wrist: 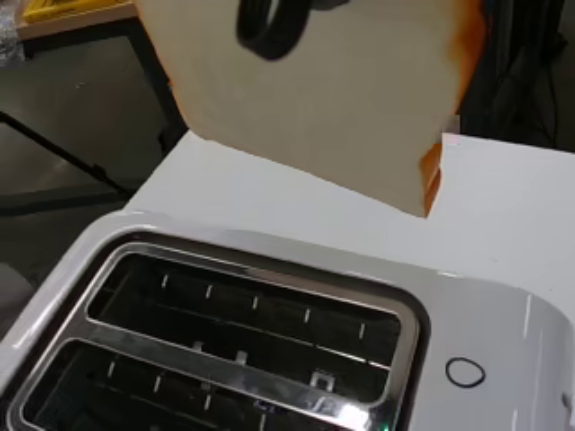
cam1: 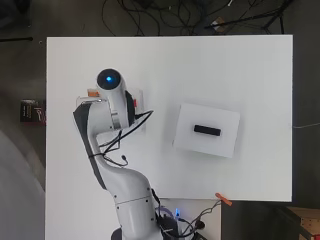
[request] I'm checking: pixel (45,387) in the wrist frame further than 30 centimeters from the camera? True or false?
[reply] False.
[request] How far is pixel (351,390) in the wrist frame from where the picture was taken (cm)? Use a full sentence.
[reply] The z-distance from the camera to pixel (351,390) in the wrist frame is 21.1 centimeters.
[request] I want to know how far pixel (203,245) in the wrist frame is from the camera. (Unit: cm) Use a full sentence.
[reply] Pixel (203,245) in the wrist frame sits 26.0 centimeters from the camera.
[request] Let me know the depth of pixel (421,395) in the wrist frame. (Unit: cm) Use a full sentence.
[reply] Along the camera's viewing axis, pixel (421,395) in the wrist frame is 19.1 centimeters out.
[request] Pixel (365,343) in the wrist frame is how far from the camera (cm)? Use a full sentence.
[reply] From the lens, pixel (365,343) in the wrist frame is about 22.2 centimeters away.
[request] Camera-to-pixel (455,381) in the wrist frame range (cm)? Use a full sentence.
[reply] Pixel (455,381) in the wrist frame lies at roughly 19.0 centimeters from the camera.
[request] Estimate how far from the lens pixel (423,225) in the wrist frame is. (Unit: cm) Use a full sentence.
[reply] Seen from the camera, pixel (423,225) in the wrist frame lies at a depth of 51.7 centimeters.
